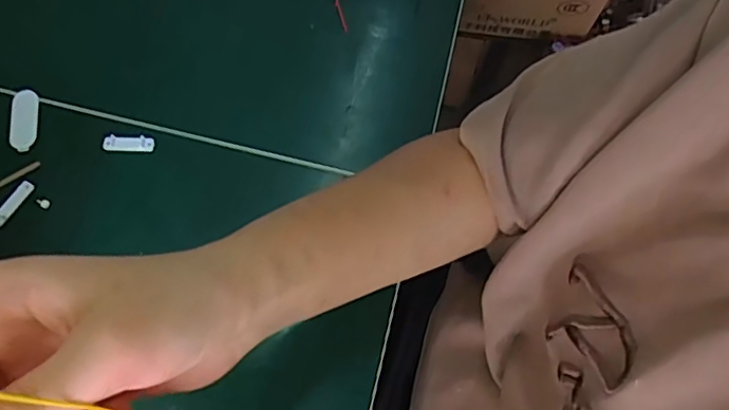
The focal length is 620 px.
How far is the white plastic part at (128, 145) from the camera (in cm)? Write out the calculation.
Edge pixels: (102, 142), (155, 144)
Real size ≈ 3.9 cm
Size in the image = √((155 − 102)² + (144 − 142)²) = 53 px
Depth = focal length × real size / size in the image = 620 × 3.9 / 53 = 45.6 cm
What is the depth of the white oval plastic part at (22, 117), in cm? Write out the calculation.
Edge pixels: (26, 89), (21, 153)
Real size ≈ 4.8 cm
Size in the image = √((26 − 21)² + (153 − 89)²) = 64 px
Depth = focal length × real size / size in the image = 620 × 4.8 / 64 = 46.5 cm
